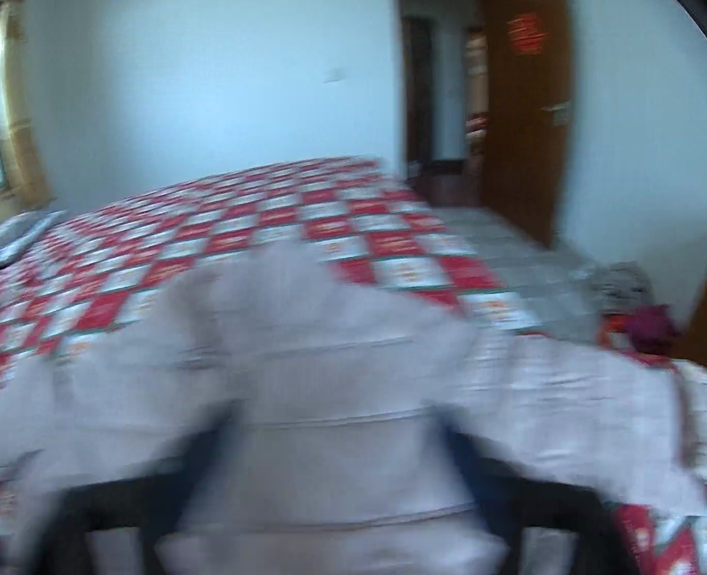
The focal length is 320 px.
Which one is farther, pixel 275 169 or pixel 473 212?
pixel 473 212

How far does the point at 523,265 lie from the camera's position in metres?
1.617

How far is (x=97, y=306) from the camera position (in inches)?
14.85

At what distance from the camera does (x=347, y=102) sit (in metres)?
1.820

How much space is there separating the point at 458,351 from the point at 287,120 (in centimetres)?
197.8

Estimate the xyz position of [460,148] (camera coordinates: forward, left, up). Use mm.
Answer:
(3484, -1325, 1720)

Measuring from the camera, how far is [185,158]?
1.747 metres

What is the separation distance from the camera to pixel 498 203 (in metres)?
2.302

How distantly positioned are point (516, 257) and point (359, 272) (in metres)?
1.594

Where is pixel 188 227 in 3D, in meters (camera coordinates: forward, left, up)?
(0.607, 0.348, 0.138)

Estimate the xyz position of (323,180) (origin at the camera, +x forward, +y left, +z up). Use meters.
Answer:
(0.824, 0.076, 0.290)

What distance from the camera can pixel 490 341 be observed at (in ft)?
0.899

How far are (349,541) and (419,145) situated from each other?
12.553ft

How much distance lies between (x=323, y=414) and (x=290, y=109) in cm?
202.2

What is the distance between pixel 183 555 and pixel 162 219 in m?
0.753

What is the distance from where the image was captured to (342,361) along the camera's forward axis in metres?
0.270

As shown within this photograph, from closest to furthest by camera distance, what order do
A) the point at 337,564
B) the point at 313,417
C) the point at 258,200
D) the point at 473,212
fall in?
the point at 337,564 < the point at 313,417 < the point at 258,200 < the point at 473,212

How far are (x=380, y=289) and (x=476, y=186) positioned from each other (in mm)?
2622

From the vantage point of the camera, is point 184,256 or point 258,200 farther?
point 258,200

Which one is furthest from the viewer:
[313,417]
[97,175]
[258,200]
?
[97,175]

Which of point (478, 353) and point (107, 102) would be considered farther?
point (107, 102)

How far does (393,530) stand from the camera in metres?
0.147

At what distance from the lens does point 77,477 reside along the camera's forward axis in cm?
14.2
